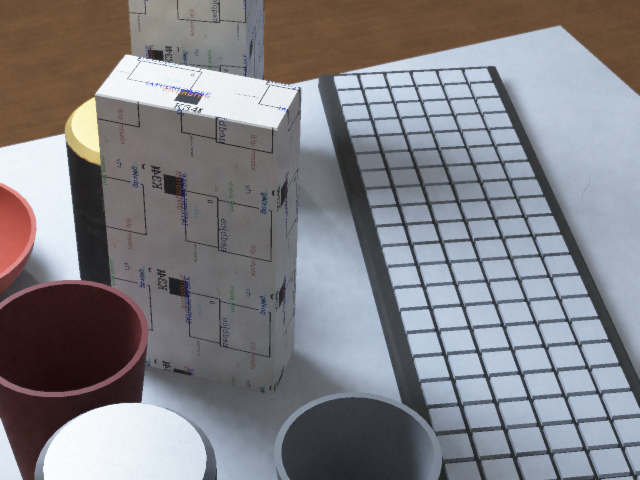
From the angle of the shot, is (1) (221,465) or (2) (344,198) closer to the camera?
(1) (221,465)

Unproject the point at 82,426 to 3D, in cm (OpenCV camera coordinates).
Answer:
(-9.9, 7.8, 56.4)

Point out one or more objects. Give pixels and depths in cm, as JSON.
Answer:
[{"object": "keyboard", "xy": [481, 280], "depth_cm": 78.8}]

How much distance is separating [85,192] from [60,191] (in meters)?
0.139

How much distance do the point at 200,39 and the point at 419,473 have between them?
1.031 ft

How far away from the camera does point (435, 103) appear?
92.9 cm

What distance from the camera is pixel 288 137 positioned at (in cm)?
64.4

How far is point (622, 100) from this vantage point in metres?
0.971

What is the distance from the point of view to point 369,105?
929mm

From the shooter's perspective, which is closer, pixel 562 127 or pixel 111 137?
pixel 111 137

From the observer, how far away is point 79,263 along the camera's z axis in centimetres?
78.5

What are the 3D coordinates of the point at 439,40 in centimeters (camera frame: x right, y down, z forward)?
(20.6, -34.4, 232.4)

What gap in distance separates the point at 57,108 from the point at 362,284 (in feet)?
4.625

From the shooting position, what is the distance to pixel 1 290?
29.84 inches

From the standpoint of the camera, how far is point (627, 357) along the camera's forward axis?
29.34 inches

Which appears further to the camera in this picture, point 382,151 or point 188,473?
point 382,151

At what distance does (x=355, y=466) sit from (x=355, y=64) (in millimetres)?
1687

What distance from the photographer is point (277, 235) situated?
664 millimetres
